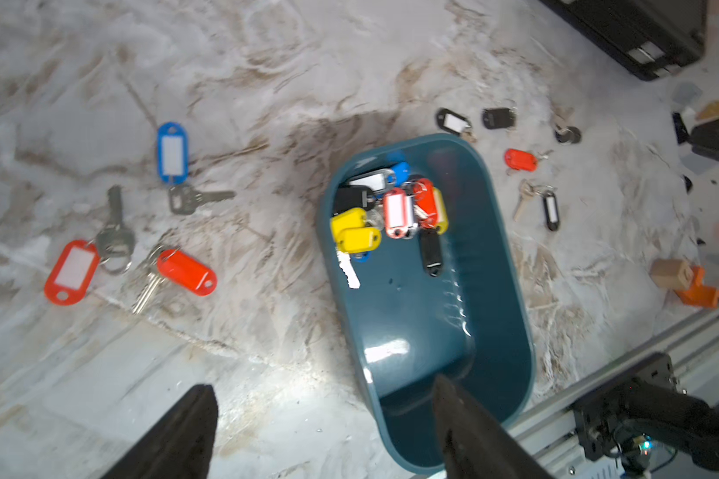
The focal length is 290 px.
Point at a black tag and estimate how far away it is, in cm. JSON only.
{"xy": [430, 252], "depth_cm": 30.6}
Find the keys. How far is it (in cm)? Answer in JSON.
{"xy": [392, 211], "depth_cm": 28.5}
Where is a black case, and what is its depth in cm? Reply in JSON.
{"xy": [620, 8], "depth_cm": 37.1}
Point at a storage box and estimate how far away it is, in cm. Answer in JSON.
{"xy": [405, 315], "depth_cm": 29.8}
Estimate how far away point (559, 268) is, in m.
0.38
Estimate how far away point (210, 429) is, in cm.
9.0
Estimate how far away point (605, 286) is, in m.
0.41
